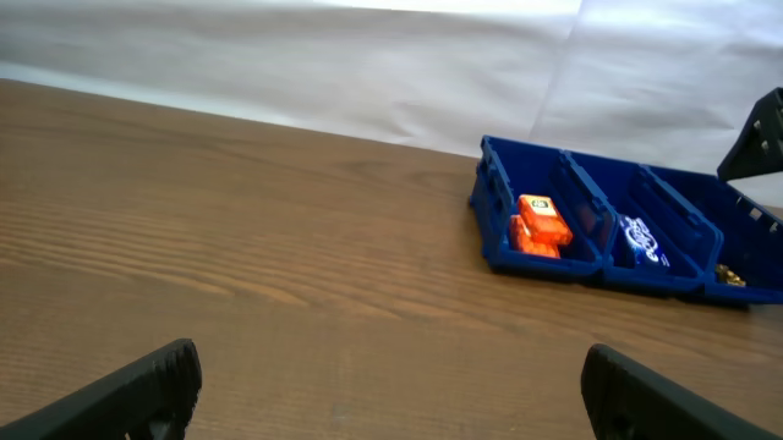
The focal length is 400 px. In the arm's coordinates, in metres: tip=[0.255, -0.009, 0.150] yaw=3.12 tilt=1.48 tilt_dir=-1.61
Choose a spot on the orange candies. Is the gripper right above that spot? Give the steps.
Orange candies: at (540, 226)
Spot straight below the gripper: below the image
Gap right in the image ≈ 0.156 m
Gap up in the image ≈ 0.268 m
Image right, in the arm's axes = (cos(yaw), sin(yaw)) = (cos(3.12), sin(3.12)) = (-1.000, 0.022)
Image up, in the arm's axes = (-sin(yaw), cos(yaw)) = (-0.022, -1.000)
Move = gap right × image right + gap up × image up = 0.156 × (-1.000, 0.022) + 0.268 × (-0.022, -1.000) = (-0.162, -0.265) m
Target = tip + move = (0.255, -0.009) + (-0.162, -0.265) = (0.093, -0.274) m
Length of the move = √((-0.162)² + (-0.265)²) = 0.311 m
Lined up (within 0.02 m)? 0.311 ≥ 0.02, so no
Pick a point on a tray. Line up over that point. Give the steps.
Tray: at (526, 257)
Spot straight below the gripper: below the image
Gap right in the image ≈ 0.139 m
Gap up in the image ≈ 0.233 m
Image right, in the arm's axes = (cos(yaw), sin(yaw)) = (cos(3.12), sin(3.12)) = (-1.000, 0.022)
Image up, in the arm's axes = (-sin(yaw), cos(yaw)) = (-0.022, -1.000)
Move = gap right × image right + gap up × image up = 0.139 × (-1.000, 0.022) + 0.233 × (-0.022, -1.000) = (-0.144, -0.230) m
Target = tip + move = (0.255, -0.009) + (-0.144, -0.230) = (0.111, -0.239) m
Length of the move = √((-0.144)² + (-0.230)²) = 0.271 m
Lined up before moving (within 0.02 m)? 0.271 ≥ 0.02, so no
